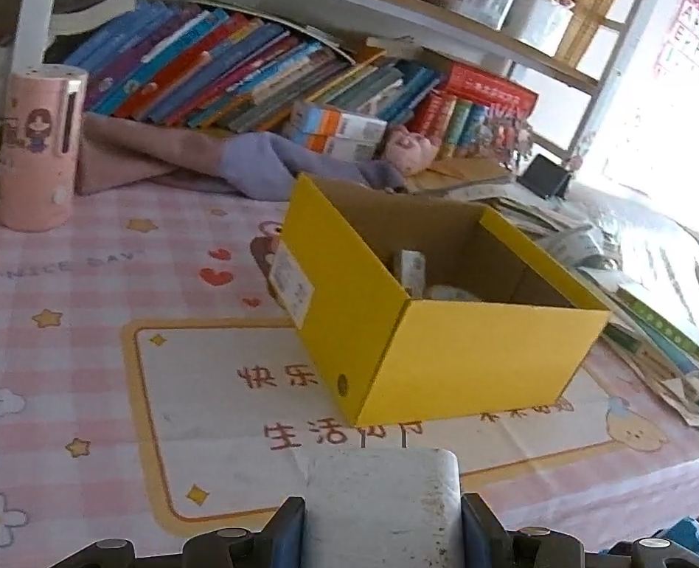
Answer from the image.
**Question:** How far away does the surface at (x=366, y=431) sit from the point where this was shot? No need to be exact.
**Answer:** Roughly 16in from the viewpoint.

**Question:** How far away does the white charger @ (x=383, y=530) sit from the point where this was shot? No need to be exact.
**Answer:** Roughly 5in from the viewpoint.

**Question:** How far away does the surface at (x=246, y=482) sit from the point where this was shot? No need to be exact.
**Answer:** Roughly 13in from the viewpoint.

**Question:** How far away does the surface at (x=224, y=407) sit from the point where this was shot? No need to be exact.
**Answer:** Roughly 15in from the viewpoint.

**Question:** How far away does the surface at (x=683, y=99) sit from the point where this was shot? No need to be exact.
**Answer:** Roughly 55in from the viewpoint.

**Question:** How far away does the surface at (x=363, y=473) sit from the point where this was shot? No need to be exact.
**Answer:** Roughly 5in from the viewpoint.

